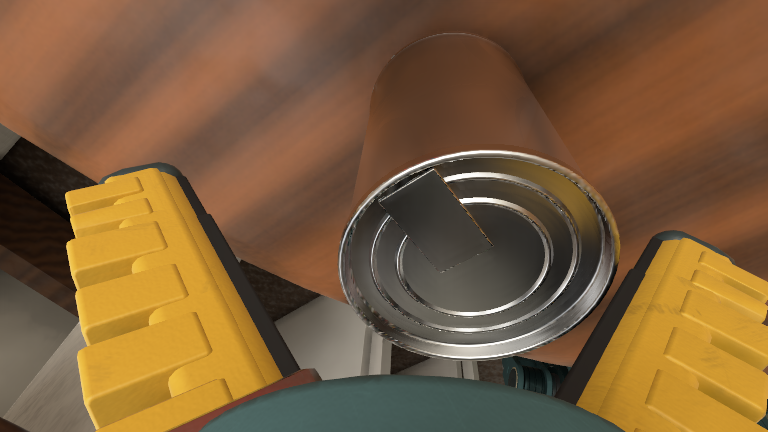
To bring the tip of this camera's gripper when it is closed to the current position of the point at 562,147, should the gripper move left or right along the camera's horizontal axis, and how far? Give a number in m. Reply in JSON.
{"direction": "right", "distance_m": 0.032}

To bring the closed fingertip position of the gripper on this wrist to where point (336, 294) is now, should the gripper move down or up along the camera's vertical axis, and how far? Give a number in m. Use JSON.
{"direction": "down", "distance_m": 0.036}

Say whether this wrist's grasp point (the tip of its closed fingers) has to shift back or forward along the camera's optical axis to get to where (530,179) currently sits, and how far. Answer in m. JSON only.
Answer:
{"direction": "back", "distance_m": 0.028}

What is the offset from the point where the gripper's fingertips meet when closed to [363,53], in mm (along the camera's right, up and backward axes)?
(-15, 68, -48)

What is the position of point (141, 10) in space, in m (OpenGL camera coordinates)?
(-0.088, 0.074, -0.162)

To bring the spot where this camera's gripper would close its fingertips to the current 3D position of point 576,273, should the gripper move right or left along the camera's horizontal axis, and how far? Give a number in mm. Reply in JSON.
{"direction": "right", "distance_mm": 37}

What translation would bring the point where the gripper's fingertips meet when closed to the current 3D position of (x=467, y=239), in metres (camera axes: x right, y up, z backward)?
(0.010, 0.003, 0.021)

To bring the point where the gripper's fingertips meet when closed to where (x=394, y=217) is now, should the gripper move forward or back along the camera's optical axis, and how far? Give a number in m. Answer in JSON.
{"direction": "back", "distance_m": 0.024}

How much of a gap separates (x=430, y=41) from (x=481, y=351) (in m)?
0.10

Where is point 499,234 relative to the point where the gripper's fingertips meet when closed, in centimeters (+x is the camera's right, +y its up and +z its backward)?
(1.8, 0.4, 2.0)

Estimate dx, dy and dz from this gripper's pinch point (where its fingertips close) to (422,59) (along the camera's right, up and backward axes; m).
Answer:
(0.004, 0.057, -0.023)

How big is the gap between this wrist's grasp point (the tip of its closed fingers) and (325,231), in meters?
0.10

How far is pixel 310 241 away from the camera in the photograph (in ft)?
0.72

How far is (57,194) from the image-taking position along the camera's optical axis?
1.16 metres

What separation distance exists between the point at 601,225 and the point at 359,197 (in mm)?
52

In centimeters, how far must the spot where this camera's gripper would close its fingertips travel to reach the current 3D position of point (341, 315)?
109.3

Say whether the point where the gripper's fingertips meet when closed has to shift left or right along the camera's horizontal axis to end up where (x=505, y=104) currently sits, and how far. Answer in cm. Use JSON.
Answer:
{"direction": "right", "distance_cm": 2.1}

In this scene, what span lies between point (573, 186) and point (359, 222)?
4.5 cm

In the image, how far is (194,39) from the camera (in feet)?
0.55

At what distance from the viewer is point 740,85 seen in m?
0.17
